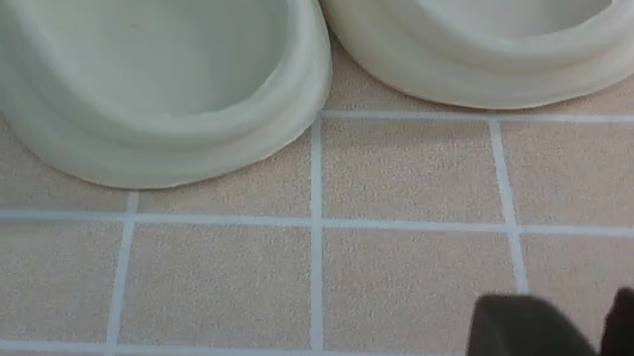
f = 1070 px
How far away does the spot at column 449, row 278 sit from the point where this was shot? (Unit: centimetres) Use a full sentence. The spot at column 449, row 278 appears at a camera distance of 27.4 cm.
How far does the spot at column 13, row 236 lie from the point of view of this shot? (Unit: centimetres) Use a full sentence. The camera is separated from the spot at column 13, row 236 by 27.7 cm.
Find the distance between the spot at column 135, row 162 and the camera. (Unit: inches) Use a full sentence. Relative to the camera, the spot at column 135, row 162 sits at a depth of 11.0 in.
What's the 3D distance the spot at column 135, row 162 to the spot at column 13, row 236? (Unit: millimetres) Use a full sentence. A straight line from the spot at column 135, row 162 to the spot at column 13, row 236 would be 38 mm long.
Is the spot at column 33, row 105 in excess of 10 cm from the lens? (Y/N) Y
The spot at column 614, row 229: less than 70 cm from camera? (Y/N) Y
